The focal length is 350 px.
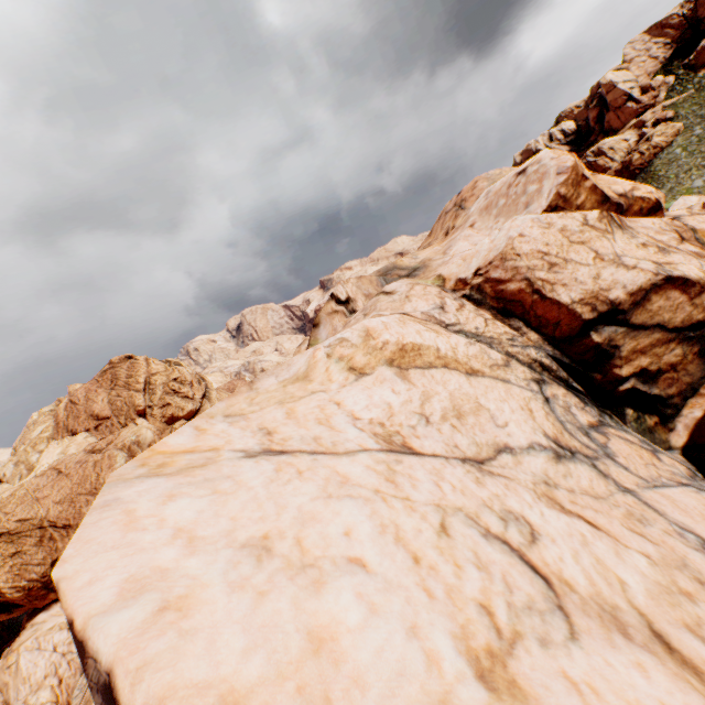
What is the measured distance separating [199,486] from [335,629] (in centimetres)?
255

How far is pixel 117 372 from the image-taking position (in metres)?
59.3

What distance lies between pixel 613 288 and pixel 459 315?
4757mm

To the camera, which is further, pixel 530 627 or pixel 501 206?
pixel 501 206

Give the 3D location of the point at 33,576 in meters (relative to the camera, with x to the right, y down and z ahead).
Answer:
(-36.84, 25.89, 40.72)

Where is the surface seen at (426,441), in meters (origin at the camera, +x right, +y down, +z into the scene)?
(1.51, 1.80, 7.15)

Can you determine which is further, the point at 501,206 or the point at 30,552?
the point at 30,552

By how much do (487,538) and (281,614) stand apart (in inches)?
124

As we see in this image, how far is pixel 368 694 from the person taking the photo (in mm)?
2686

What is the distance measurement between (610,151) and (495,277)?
6812 centimetres

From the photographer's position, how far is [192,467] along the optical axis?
201 inches

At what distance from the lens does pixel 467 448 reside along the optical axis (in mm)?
7395

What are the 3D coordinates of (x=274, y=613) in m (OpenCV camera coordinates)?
(-0.67, 2.24, 3.03)

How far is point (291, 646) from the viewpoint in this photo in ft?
9.24

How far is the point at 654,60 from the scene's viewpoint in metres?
61.0

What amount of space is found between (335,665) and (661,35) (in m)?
96.6

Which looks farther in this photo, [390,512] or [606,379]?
[606,379]

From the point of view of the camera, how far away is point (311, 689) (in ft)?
8.51

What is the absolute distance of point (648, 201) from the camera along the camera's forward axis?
52.4 feet

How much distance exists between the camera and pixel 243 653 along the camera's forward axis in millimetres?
2682

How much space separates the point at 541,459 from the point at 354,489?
5.02m

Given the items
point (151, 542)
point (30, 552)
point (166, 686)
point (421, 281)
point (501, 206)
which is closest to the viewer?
point (166, 686)

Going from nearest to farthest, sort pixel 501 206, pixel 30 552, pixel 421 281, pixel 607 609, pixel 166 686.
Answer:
pixel 166 686
pixel 607 609
pixel 421 281
pixel 501 206
pixel 30 552
